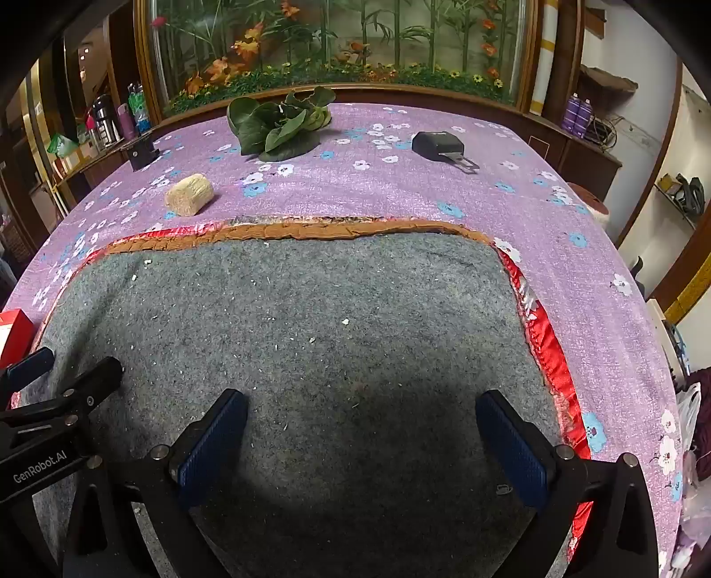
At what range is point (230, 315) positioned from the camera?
139 mm

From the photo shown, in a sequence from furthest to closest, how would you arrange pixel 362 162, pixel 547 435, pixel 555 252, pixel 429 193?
pixel 362 162 → pixel 429 193 → pixel 555 252 → pixel 547 435

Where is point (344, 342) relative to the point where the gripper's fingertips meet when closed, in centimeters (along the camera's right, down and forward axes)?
(-0.7, -2.4, 0.0)

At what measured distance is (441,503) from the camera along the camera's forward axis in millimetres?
86

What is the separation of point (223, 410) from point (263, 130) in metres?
0.321

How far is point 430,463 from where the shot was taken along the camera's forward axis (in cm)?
9.6

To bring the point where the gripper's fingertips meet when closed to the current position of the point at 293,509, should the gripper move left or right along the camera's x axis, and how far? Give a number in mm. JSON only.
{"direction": "left", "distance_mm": 26}

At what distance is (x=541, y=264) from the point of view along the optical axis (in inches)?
6.69

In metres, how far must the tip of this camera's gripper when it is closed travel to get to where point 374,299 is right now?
0.048

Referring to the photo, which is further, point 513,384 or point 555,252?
point 555,252

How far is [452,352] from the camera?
0.124 m

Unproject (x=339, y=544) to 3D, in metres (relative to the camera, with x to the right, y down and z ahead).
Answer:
(-0.007, 0.087, 0.077)

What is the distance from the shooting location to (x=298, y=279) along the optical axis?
152 mm

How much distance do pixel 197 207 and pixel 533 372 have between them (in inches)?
11.05

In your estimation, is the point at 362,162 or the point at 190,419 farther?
the point at 362,162

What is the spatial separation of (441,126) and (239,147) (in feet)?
1.059

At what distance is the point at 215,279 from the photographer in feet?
0.500

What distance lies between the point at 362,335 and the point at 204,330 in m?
0.086

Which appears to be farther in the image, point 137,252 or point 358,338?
point 137,252

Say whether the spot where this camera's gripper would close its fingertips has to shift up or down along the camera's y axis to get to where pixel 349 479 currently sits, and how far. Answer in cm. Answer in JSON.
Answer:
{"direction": "down", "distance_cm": 2.7}

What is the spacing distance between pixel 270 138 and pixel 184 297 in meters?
0.236

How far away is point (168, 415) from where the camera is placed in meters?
0.104

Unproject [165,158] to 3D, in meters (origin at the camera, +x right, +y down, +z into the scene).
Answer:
(-0.352, -0.289, 0.347)

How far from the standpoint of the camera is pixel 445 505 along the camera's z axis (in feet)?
0.280

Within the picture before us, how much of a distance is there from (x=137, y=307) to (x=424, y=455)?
192mm

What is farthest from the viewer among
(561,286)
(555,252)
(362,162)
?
(362,162)

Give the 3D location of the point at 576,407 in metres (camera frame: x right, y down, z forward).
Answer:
(0.110, 0.046, 0.100)
